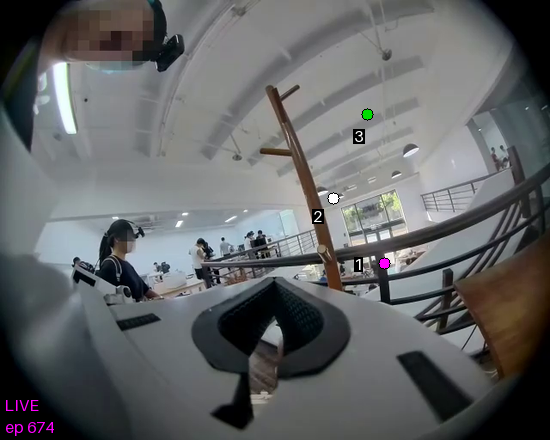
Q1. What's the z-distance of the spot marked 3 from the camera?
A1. Approximately 2.63 m

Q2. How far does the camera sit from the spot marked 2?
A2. Approximately 6.42 m

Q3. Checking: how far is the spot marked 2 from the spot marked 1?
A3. Approximately 6.45 m

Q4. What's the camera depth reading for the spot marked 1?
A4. Approximately 0.57 m

